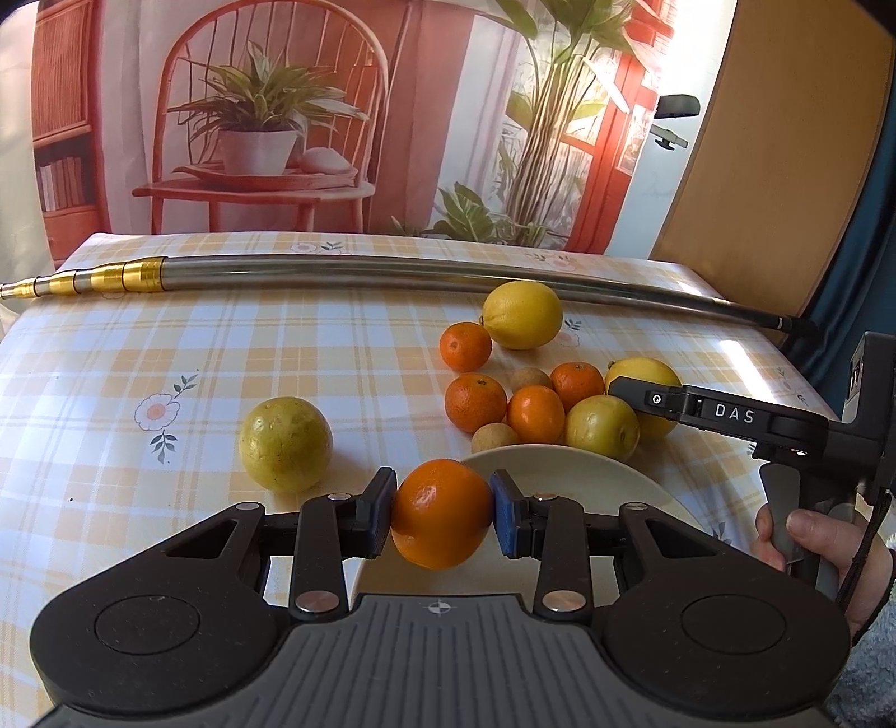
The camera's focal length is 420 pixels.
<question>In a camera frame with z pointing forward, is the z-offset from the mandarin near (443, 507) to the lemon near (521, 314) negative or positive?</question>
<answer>positive</answer>
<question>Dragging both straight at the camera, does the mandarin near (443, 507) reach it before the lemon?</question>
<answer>yes</answer>
